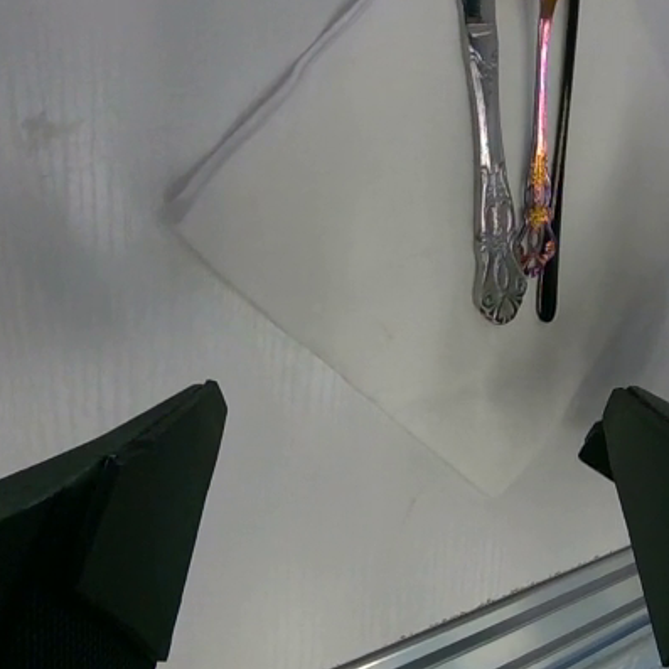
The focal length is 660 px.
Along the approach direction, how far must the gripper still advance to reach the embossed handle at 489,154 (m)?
approximately 0.138 m
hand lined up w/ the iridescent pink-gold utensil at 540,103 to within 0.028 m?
no
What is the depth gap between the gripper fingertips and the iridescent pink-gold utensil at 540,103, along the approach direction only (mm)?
approximately 158 mm
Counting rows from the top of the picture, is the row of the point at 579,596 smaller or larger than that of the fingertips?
larger
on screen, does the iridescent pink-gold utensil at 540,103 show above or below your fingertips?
above
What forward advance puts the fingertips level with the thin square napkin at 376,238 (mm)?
approximately 100 mm
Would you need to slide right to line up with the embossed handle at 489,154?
yes
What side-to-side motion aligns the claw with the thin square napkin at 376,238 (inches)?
left 0.6 in
